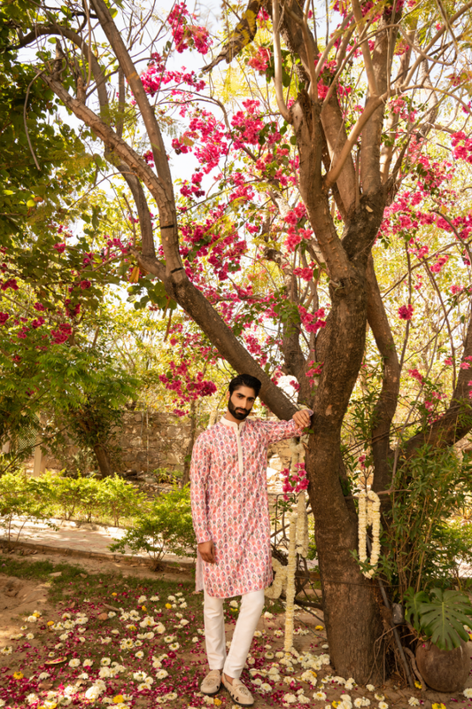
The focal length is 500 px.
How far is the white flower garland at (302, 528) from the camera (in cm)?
280.3
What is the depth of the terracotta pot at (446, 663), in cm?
249.6
